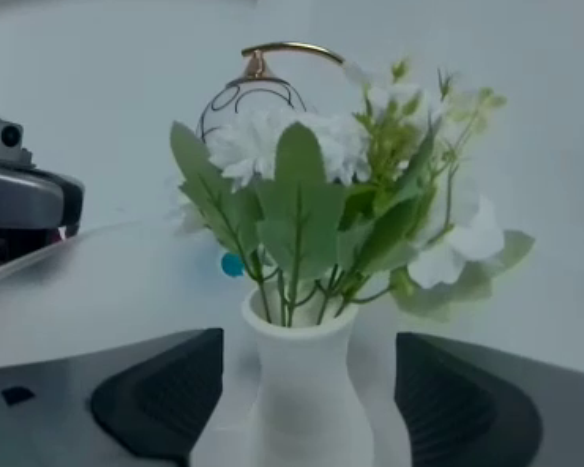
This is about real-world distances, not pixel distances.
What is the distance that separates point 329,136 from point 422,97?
0.134 feet

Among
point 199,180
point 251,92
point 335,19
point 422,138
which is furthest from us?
point 335,19

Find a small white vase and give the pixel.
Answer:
(299, 357)

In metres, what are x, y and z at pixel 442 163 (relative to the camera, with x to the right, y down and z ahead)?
(0.053, -0.025, 0.073)

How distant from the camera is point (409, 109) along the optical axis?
78mm

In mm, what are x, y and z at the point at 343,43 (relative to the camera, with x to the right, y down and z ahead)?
(57, -215, 220)

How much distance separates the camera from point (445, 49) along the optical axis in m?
0.13

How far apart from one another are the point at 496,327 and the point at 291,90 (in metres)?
0.24

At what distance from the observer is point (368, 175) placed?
86 mm

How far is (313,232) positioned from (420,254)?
44 mm

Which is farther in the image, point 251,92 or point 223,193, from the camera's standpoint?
point 251,92

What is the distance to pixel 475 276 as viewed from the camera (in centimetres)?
9.3

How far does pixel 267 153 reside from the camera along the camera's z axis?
0.10 meters

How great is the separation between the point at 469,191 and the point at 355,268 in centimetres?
5.9

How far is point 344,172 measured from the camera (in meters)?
0.09

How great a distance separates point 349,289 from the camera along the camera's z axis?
0.12 metres

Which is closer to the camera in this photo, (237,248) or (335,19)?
(237,248)

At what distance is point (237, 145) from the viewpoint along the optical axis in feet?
0.33
